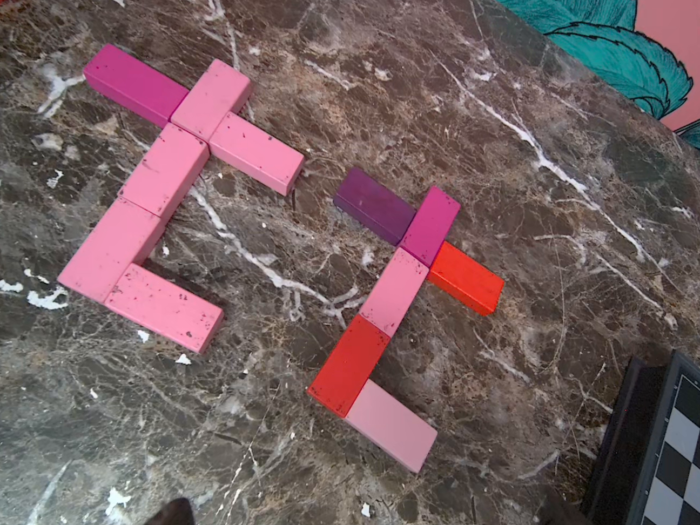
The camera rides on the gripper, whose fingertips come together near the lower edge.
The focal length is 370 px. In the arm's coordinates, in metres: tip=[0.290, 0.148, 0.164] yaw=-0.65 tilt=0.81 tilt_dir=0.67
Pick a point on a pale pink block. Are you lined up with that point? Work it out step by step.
Pale pink block: at (385, 421)
Spot straight below the gripper: (305, 465)
Error right in the picture ≈ 0.051 m
Error up in the picture ≈ 0.026 m
Picture right, in the arm's axes = (cos(yaw), sin(yaw)) = (cos(-0.65), sin(-0.65)) = (0.796, -0.605)
Picture up, in the arm's axes = (-sin(yaw), cos(yaw)) = (0.605, 0.796)
Move = error right × picture right + error up × picture up = 0.051 × (0.796, -0.605) + 0.026 × (0.605, 0.796) = (0.056, -0.010) m
Target = tip + move = (0.290, 0.148) + (0.056, -0.010) = (0.346, 0.138) m
Distance to move = √(0.056² + (-0.010)²) = 0.057 m
Lined up (within 0.02 m)? 0.057 ≥ 0.02, so no
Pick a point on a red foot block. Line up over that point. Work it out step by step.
Red foot block: at (352, 360)
Spot straight below the gripper: (305, 465)
Error right in the picture ≈ 0.026 m
Error up in the picture ≈ 0.063 m
Picture right, in the arm's axes = (cos(yaw), sin(yaw)) = (cos(-0.65), sin(-0.65)) = (0.796, -0.605)
Picture up, in the arm's axes = (-sin(yaw), cos(yaw)) = (0.605, 0.796)
Move = error right × picture right + error up × picture up = 0.026 × (0.796, -0.605) + 0.063 × (0.605, 0.796) = (0.059, 0.034) m
Target = tip + move = (0.290, 0.148) + (0.059, 0.034) = (0.349, 0.182) m
Distance to move = √(0.059² + 0.034²) = 0.068 m
Lined up to begin with (within 0.02 m)? 0.068 ≥ 0.02, so no
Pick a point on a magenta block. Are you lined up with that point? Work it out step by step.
Magenta block: at (118, 74)
Spot straight below the gripper: (305, 465)
Error right in the picture ≈ -0.144 m
Error up in the picture ≈ 0.234 m
Picture right, in the arm's axes = (cos(yaw), sin(yaw)) = (cos(-0.65), sin(-0.65)) = (0.796, -0.605)
Picture up, in the arm's axes = (-sin(yaw), cos(yaw)) = (0.605, 0.796)
Move = error right × picture right + error up × picture up = -0.144 × (0.796, -0.605) + 0.234 × (0.605, 0.796) = (0.027, 0.273) m
Target = tip + move = (0.290, 0.148) + (0.027, 0.273) = (0.317, 0.421) m
Distance to move = √(0.027² + 0.273²) = 0.274 m
Lined up (within 0.02 m)? 0.274 ≥ 0.02, so no
